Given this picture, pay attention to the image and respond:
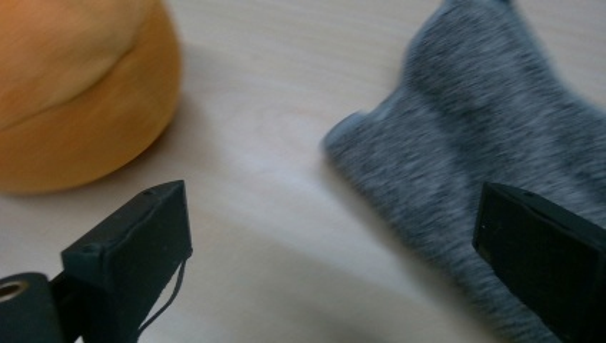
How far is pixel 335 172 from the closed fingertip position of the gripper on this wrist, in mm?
55

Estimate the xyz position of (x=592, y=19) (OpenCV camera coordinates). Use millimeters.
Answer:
(219, -115, 235)

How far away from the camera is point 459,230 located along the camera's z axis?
128 mm

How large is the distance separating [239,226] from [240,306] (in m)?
0.036

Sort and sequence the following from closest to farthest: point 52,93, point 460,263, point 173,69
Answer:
point 52,93 < point 460,263 < point 173,69

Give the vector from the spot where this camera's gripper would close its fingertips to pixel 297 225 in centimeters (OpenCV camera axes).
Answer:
(-1.1, 2.0, 3.9)

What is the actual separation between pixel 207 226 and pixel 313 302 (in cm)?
6.1

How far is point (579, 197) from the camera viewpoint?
135 mm

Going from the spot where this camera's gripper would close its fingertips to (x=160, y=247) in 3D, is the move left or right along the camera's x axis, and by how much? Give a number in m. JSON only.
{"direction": "left", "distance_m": 0.041}

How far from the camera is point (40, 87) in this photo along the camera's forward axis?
10.3 cm

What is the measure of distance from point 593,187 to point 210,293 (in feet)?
0.575

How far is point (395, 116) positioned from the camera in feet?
0.528

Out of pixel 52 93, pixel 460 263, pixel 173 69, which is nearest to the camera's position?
pixel 52 93

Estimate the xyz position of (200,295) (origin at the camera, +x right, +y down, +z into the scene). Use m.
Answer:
(-0.044, 0.054, 0.134)

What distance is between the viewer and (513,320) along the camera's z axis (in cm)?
11.1

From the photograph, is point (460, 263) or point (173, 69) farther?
point (173, 69)

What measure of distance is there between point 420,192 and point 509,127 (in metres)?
0.052

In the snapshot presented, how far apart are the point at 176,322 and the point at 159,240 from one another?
79 mm

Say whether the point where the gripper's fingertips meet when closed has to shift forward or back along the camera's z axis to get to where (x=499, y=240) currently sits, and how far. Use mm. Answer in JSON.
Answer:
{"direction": "back", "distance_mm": 35}

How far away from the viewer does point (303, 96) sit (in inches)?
7.60

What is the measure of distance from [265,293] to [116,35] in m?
0.118

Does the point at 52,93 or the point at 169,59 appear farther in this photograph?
the point at 169,59

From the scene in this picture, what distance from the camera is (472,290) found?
125 millimetres

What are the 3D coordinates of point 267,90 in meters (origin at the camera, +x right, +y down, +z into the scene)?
(-0.022, -0.050, 0.195)

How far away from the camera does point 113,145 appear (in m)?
0.132

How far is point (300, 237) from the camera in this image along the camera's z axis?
14.8 cm

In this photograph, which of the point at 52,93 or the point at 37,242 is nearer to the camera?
the point at 52,93
